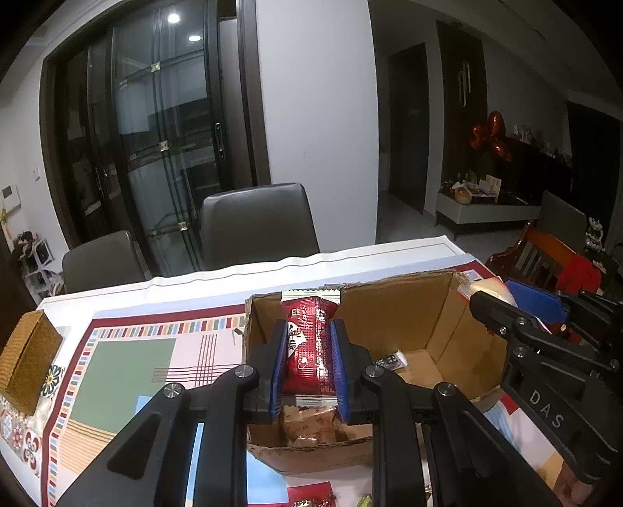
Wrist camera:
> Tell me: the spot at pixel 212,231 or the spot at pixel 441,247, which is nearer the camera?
Pretty sure it's the spot at pixel 441,247.
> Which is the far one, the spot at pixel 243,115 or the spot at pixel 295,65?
The spot at pixel 243,115 lies farther out.
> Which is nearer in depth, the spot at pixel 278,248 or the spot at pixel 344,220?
The spot at pixel 278,248 is closest.
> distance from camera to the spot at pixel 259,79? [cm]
87.9 cm from the camera.
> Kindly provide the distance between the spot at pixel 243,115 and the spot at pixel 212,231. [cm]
That's roughly 71.3 cm.
